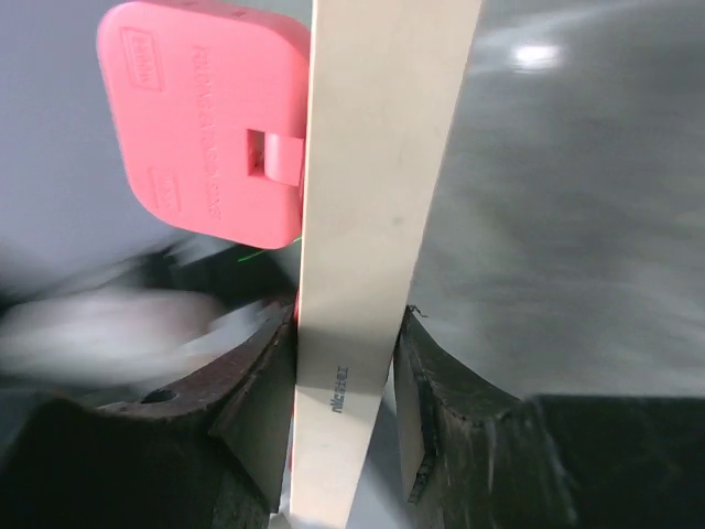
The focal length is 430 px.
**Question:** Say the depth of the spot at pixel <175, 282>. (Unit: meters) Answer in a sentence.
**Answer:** The camera is separated from the spot at pixel <175, 282> by 0.382 m.

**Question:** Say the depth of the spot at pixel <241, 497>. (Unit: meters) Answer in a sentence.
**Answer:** The camera is separated from the spot at pixel <241, 497> by 0.080 m.

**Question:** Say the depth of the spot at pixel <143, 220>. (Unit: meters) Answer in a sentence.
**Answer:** The camera is separated from the spot at pixel <143, 220> by 0.698 m.

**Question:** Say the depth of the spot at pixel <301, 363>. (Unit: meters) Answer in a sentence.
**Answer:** The camera is separated from the spot at pixel <301, 363> by 0.132 m.

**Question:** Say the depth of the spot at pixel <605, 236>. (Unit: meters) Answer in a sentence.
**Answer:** The camera is separated from the spot at pixel <605, 236> by 0.167 m.

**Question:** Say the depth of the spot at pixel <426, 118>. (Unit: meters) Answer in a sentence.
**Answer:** The camera is separated from the spot at pixel <426, 118> by 0.086 m.

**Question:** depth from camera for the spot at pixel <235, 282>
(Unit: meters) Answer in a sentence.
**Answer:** In this image, the depth of the spot at pixel <235, 282> is roughly 0.416 m.

